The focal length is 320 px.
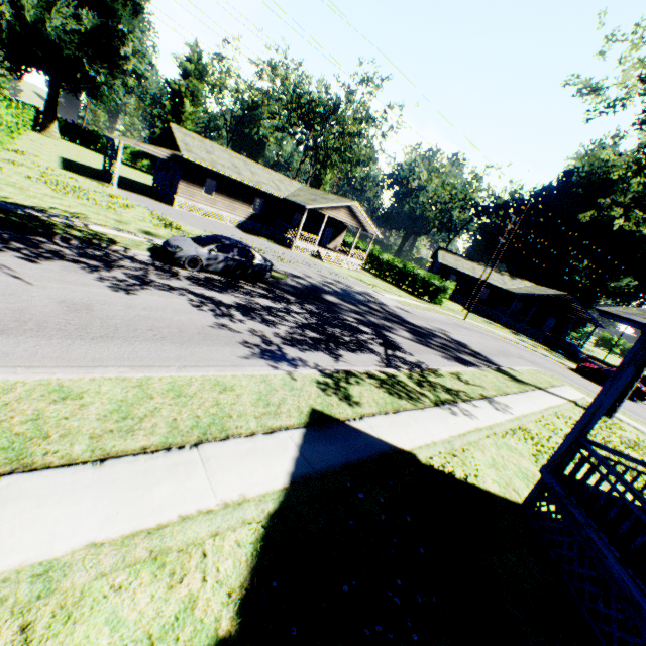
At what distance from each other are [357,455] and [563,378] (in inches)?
956

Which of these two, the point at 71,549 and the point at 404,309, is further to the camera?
the point at 404,309

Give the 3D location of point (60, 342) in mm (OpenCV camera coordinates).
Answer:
(-5241, 392, 6438)

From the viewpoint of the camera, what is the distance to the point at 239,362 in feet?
27.4

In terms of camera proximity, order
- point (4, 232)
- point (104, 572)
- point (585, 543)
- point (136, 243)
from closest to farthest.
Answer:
point (104, 572) < point (585, 543) < point (4, 232) < point (136, 243)

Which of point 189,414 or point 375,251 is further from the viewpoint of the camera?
point 375,251

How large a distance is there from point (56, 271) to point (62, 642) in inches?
367

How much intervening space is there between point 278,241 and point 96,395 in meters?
30.5

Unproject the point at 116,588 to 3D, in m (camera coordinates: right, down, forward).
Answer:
(-2.10, 2.70, 3.28)

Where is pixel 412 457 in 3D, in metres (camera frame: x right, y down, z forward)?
(1.99, 3.00, 7.20)

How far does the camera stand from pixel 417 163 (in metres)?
77.1

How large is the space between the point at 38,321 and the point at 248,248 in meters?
9.36

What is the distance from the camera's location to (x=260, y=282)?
16641 millimetres

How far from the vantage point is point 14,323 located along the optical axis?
6449mm

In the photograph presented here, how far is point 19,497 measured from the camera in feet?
11.9

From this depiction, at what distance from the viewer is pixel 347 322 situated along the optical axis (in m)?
15.7

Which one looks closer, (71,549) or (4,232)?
(71,549)

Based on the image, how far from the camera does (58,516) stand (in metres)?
3.59

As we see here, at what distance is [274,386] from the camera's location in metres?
7.72

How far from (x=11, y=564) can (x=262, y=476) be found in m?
2.88

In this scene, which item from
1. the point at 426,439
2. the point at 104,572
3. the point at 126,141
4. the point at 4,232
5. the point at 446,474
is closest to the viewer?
the point at 104,572

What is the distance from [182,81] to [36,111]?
20.2 metres

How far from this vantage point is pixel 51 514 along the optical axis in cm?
358
